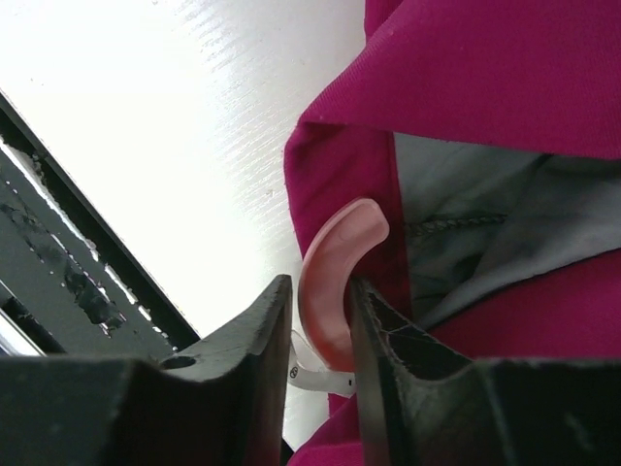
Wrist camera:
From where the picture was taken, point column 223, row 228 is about 159 millimeters away.
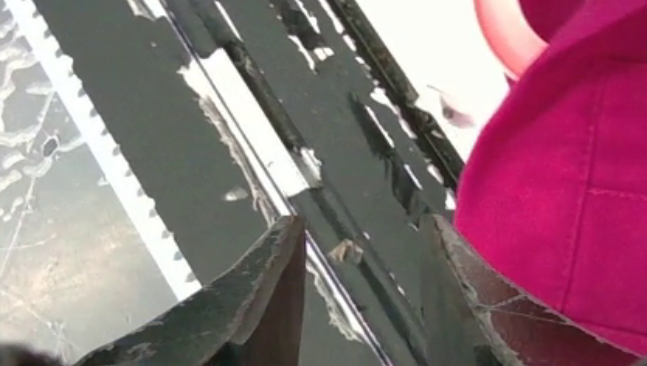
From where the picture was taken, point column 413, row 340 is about 265 millimeters away.
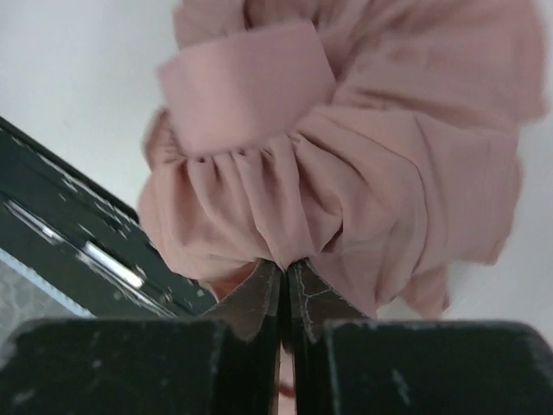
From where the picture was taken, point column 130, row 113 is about 367 millimeters away.
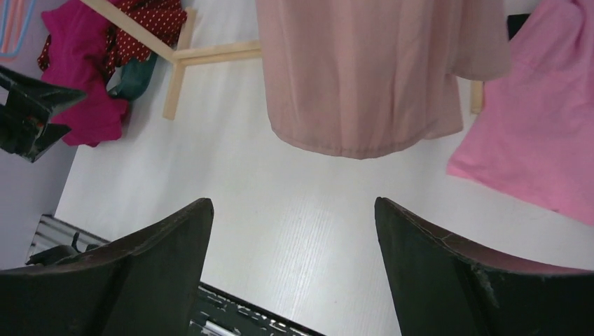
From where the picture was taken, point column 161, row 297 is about 94 millimeters away.
